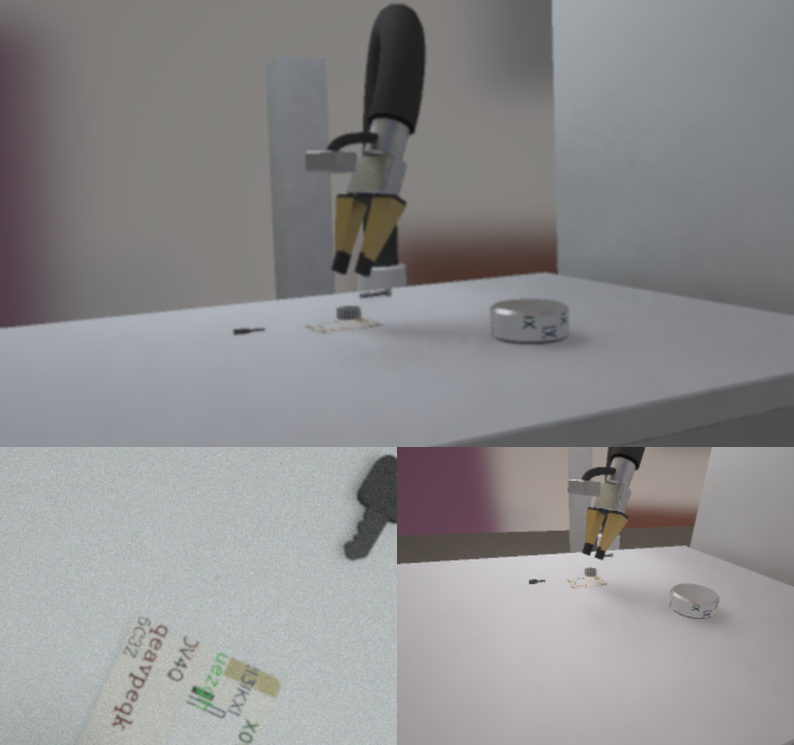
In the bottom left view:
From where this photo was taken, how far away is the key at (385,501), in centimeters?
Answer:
The key at (385,501) sits about 20 centimeters away.
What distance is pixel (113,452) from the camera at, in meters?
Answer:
0.19 meters or so.
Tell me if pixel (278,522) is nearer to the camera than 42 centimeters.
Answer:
Yes
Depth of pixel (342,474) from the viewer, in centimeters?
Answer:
20 centimeters, roughly.
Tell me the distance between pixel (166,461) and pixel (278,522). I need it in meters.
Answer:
That's roughly 0.04 meters.
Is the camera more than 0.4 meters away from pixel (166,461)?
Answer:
No
